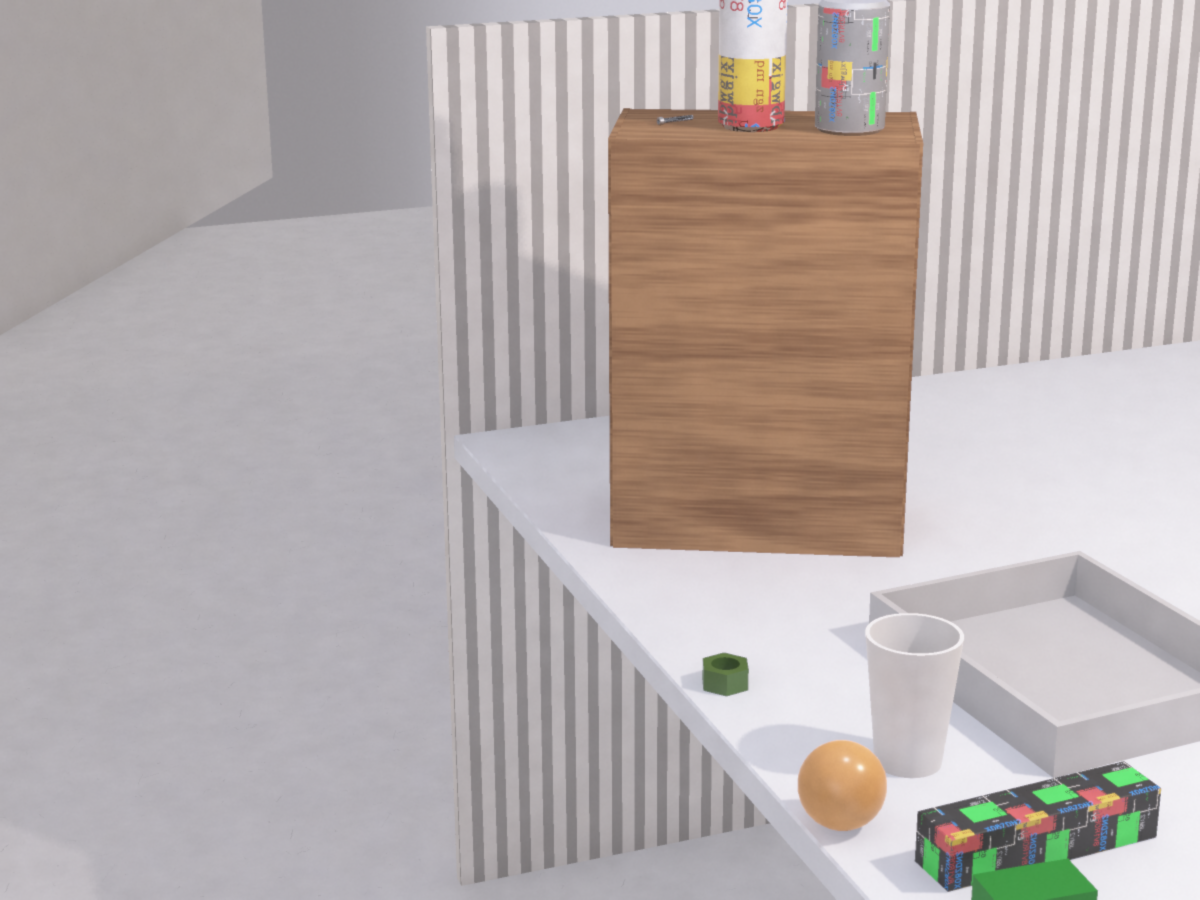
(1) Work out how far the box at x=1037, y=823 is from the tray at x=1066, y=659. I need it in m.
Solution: 0.35
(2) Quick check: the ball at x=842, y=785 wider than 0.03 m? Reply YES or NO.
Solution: YES
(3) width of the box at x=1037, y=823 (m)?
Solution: 0.06
